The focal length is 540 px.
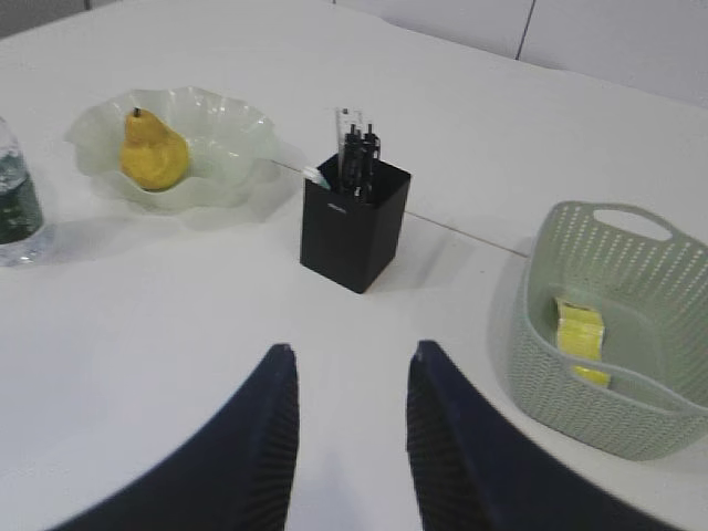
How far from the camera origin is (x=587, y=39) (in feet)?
3.219

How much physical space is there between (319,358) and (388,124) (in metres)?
0.439

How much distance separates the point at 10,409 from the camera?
38.9 centimetres

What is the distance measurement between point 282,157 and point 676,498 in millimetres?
525

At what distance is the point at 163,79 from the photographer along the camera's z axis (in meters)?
0.815

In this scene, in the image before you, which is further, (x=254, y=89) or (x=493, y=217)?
(x=254, y=89)

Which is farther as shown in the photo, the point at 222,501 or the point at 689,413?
the point at 689,413

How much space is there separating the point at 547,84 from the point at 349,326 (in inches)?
27.14

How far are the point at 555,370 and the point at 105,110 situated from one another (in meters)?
0.542

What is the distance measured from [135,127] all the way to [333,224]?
0.235m

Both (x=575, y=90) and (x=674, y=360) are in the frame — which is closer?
(x=674, y=360)

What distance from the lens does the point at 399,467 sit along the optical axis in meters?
0.386

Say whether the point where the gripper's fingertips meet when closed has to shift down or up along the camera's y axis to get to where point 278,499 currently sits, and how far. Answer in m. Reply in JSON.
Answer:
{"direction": "down", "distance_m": 0.018}

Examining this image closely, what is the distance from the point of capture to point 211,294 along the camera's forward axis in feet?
1.618

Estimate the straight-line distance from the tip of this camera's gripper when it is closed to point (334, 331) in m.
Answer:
0.359

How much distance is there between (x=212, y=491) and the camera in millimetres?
68

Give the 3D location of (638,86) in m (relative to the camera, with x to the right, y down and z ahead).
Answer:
(0.507, -0.282, 0.980)

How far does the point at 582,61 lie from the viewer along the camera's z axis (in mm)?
1005

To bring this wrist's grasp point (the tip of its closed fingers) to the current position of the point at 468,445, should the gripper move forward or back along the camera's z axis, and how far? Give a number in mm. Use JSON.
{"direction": "back", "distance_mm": 43}

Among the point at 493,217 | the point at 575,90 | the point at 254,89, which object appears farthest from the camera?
the point at 575,90

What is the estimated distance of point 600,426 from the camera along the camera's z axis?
1.276 ft

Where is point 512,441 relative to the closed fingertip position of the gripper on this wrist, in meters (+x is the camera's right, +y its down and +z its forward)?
(0.024, 0.003, -0.042)

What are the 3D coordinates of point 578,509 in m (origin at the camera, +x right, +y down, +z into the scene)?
(0.025, 0.030, 0.062)

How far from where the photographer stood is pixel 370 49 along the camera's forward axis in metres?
1.004

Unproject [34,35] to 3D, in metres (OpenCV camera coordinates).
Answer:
(-0.521, -0.338, 0.887)

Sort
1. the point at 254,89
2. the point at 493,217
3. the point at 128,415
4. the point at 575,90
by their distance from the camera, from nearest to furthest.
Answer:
the point at 128,415, the point at 493,217, the point at 254,89, the point at 575,90

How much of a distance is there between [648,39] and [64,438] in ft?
3.325
